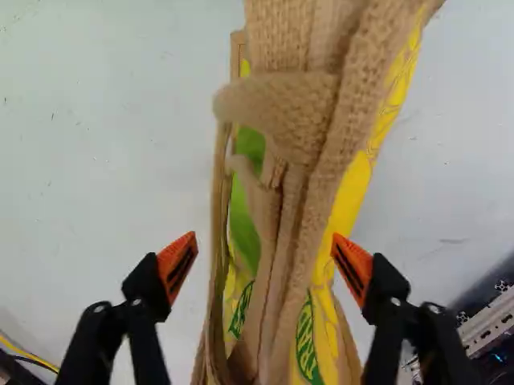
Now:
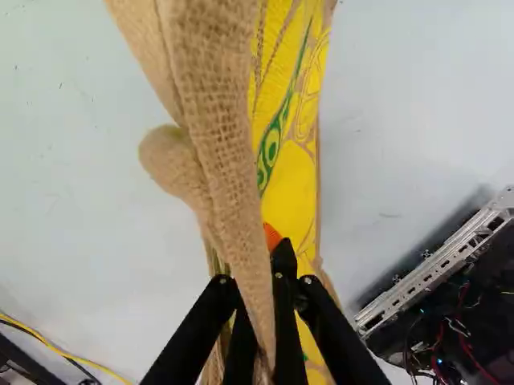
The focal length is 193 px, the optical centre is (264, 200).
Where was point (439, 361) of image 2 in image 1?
out of view
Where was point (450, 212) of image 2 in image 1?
out of view
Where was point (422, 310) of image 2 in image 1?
[498, 357]
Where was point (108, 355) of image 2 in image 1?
out of view
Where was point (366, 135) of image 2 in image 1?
[425, 144]
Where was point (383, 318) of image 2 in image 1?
hidden
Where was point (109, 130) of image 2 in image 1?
[108, 162]
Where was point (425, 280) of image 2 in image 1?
[503, 321]
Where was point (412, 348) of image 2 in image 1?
out of view
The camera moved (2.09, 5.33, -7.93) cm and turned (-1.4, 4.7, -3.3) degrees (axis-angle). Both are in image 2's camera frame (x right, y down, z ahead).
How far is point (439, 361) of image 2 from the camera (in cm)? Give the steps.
Same point in image 1: out of view, so can't triangulate
Depth ≈ 44.2 cm
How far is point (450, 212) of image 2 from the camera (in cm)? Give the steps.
Same point in image 1: out of view, so can't triangulate
Depth ≈ 47.4 cm
